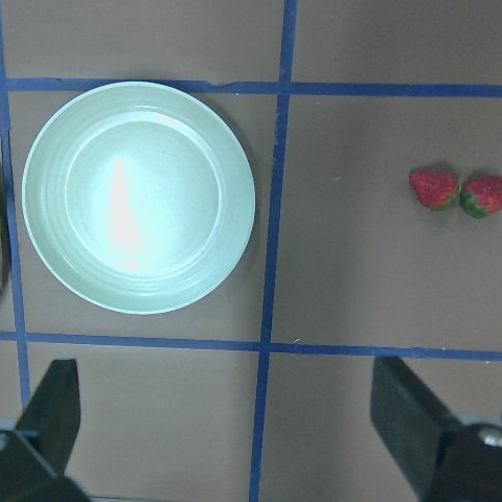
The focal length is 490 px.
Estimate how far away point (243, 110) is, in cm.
41.0
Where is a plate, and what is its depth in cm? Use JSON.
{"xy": [140, 194], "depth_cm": 42.8}
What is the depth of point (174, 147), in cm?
41.5
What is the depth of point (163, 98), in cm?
39.4
